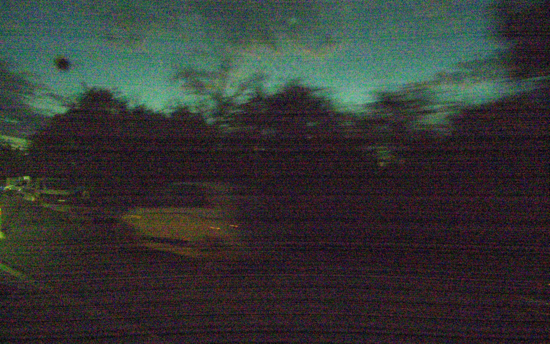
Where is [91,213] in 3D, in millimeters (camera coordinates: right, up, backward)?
(-6528, -1231, -9977)

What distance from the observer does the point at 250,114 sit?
8.05 meters

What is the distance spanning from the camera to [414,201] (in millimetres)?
7331

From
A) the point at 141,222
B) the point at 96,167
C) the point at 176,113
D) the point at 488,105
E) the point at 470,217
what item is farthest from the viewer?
the point at 96,167

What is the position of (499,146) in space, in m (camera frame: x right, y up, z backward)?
(4.80, 0.63, -6.02)

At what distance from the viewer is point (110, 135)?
12.8 metres

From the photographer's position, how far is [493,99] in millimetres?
7733

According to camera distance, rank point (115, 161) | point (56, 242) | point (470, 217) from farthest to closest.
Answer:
point (115, 161) > point (470, 217) > point (56, 242)

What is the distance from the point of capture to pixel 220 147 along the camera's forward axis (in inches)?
359

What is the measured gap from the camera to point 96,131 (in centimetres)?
1522

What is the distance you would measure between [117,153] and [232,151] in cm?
795

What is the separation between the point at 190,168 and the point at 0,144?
234ft

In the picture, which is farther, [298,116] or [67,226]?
[67,226]

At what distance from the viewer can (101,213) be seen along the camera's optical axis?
10048 millimetres

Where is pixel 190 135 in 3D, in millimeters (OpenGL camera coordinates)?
(-3117, 1467, -10314)

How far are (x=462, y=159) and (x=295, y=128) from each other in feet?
15.0

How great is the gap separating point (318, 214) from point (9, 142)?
246 ft

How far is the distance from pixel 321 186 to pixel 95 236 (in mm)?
6793

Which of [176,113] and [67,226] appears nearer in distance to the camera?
[67,226]

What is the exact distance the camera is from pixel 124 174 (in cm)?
1609

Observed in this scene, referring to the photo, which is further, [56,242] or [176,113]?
[176,113]

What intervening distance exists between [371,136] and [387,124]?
0.82 m

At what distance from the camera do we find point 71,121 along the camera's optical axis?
1484 centimetres
